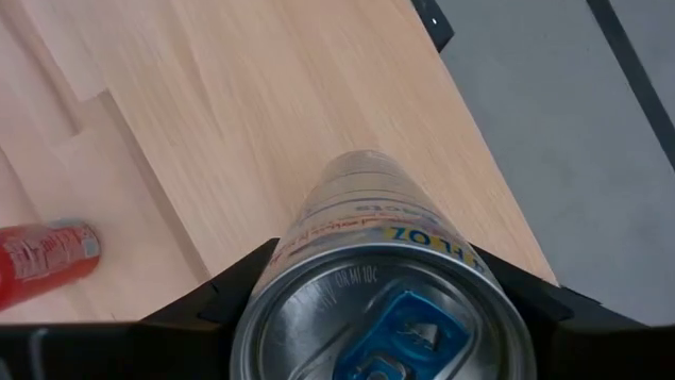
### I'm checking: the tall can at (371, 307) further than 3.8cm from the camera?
yes

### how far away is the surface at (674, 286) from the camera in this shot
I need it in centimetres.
About 126.0cm from the camera.

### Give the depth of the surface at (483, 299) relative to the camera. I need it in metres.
I'd say 0.065m.

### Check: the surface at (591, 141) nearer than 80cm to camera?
no

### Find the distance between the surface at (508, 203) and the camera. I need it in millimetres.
Its depth is about 226mm.

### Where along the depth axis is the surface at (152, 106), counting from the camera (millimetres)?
About 218mm.

